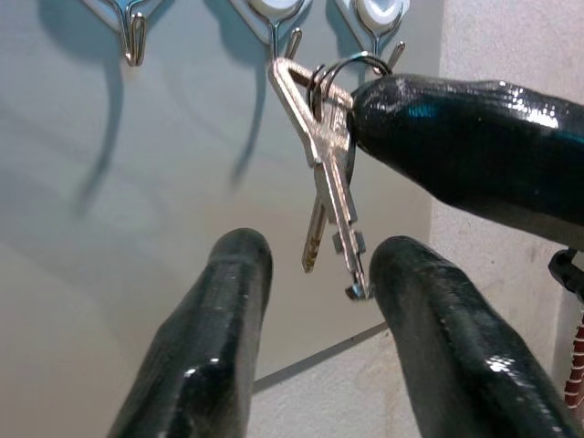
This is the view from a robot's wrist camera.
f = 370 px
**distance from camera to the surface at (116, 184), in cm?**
14.1 centimetres

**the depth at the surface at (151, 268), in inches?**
6.1 inches

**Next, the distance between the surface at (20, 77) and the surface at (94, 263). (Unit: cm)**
7.0 centimetres

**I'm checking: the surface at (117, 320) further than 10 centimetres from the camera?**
yes

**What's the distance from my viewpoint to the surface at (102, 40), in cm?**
12.8 centimetres

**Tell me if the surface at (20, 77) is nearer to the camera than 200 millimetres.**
yes

